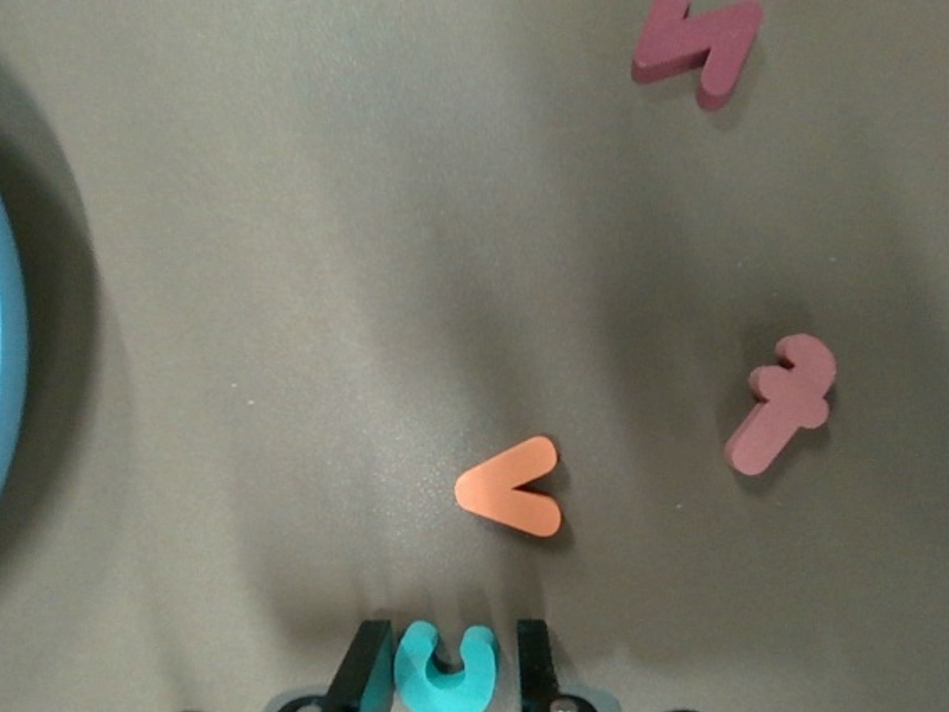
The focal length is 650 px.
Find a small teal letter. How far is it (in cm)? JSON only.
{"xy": [446, 670], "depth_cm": 15.8}
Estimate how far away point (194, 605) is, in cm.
16.5
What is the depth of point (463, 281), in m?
0.158
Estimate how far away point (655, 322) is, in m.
0.154
